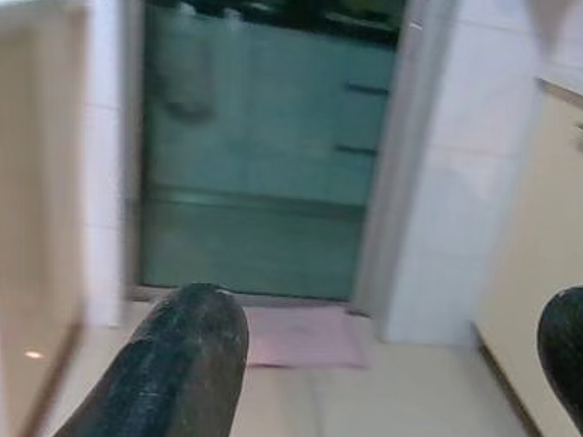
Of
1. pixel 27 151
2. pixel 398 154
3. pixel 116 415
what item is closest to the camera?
pixel 116 415

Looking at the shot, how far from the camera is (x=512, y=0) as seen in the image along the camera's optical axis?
1.201m

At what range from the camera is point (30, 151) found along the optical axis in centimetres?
99.2

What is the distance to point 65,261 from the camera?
1204mm

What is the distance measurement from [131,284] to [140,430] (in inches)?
57.96

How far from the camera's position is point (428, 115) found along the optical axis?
1297mm

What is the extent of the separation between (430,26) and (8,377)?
100.8cm

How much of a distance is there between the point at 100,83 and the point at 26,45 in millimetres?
277

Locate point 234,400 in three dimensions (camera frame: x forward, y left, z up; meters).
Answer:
(0.097, 0.009, -0.029)

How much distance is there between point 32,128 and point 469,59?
0.815m

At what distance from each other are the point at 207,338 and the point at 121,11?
1.211m

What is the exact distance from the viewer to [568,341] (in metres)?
0.089

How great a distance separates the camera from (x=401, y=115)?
54.05 inches

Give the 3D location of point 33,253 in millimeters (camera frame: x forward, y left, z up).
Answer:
(1036, 413, -59)

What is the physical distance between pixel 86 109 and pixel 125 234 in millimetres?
284

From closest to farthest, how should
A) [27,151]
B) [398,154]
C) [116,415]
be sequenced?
[116,415] → [27,151] → [398,154]

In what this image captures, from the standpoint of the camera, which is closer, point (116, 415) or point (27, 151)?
point (116, 415)

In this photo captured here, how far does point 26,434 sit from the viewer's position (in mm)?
1052

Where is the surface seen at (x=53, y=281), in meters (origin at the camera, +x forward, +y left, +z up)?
(1.139, 0.423, -0.114)

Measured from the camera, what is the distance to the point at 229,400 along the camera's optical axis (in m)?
0.093

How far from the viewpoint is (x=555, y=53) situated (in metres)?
1.241

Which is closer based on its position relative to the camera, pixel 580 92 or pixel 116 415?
pixel 116 415

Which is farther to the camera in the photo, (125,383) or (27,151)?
(27,151)
